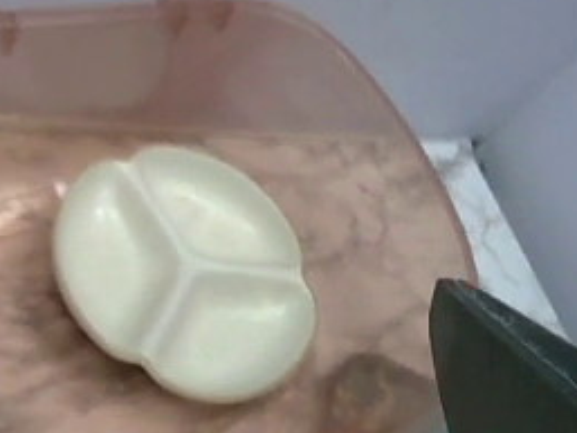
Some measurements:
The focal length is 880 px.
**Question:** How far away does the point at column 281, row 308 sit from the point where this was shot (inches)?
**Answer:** 26.6

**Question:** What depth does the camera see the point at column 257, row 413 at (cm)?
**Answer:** 65.6

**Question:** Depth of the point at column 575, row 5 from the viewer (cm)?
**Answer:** 84.1

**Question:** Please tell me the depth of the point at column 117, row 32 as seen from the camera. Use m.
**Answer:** 0.593

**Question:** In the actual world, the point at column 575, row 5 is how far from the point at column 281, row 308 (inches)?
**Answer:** 16.5

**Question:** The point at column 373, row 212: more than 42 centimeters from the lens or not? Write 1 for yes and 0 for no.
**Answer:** 1

